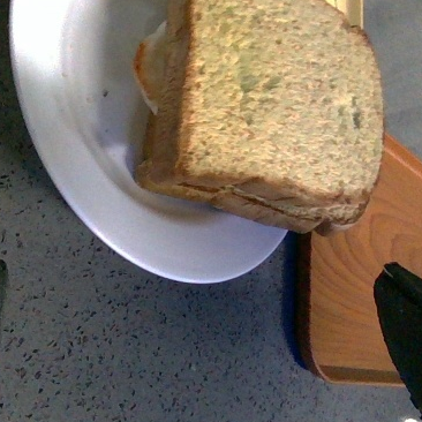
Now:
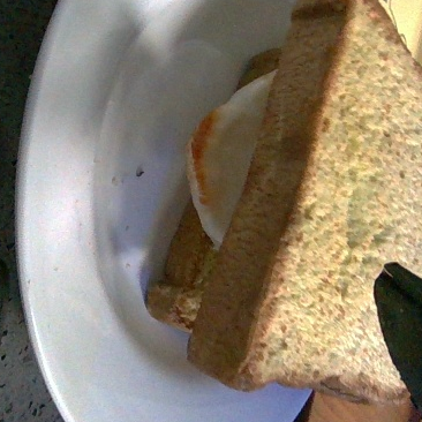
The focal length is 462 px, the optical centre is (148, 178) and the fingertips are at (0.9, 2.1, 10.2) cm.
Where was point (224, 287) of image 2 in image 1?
[161, 129]
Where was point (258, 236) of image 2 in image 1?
[173, 92]
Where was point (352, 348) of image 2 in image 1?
[269, 159]
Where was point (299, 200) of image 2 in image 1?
[190, 62]
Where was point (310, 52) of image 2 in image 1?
out of view
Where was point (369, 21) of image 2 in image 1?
out of view
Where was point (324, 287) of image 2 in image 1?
[229, 117]
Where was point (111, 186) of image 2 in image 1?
[86, 103]
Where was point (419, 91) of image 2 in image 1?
out of view
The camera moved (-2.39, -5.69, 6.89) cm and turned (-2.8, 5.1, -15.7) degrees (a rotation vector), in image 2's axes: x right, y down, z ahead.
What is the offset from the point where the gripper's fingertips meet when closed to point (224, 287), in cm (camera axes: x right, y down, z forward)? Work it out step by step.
In image 1: (161, 129)
Lens distortion: small
Without the rotation = (161, 129) rotated by (2.8, -5.1, 15.7) degrees = (136, 106)
Parallax in y = 106 - 287 = -181 px
Pixels from centre = 106 - 178 = -72 px
Depth = (focal length · move down - pixels from centre · move ahead) / parallax = (462 · (-5.69) - (-72) · 6.89) / (-181) = (-2628.78 - (-496.08)) / (-181) = -2132.7 / (-181) = 11.8 cm
Right of the camera = (x - centre x) · depth / focal length = (224 - 148) · 11.8 / 462 = 1.9 cm
Down from the camera = (y - centre y) · depth / focal length = (287 - 178) · 11.8 / 462 = 2.8 cm
Offset = (right, down, depth) - fingertips = (1.9, 2.8, 11.8) - (0.9, 2.1, 10.2) = (1.0, 0.7, 1.6) cm
Between the fingers? maybe
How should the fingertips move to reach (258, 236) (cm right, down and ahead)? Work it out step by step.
In image 1: (173, 92)
Lens distortion: small
Without the rotation = (173, 92) rotated by (2.8, -5.1, 15.7) degrees = (158, 73)
Parallax in y = 73 - 236 = -163 px
Pixels from centre = 73 - 178 = -105 px
Depth = (focal length · move down - pixels from centre · move ahead) / parallax = (462 · (-5.69) - (-105) · 6.89) / (-163) = (-2628.78 - (-723.45)) / (-163) = -1905.33 / (-163) = 11.7 cm
Right of the camera = (x - centre x) · depth / focal length = (258 - 148) · 11.7 / 462 = 2.8 cm
Down from the camera = (y - centre y) · depth / focal length = (236 - 178) · 11.7 / 462 = 1.5 cm
Offset = (right, down, depth) - fingertips = (2.8, 1.5, 11.7) - (0.9, 2.1, 10.2) = (1.9, -0.6, 1.5) cm
Between the fingers? no
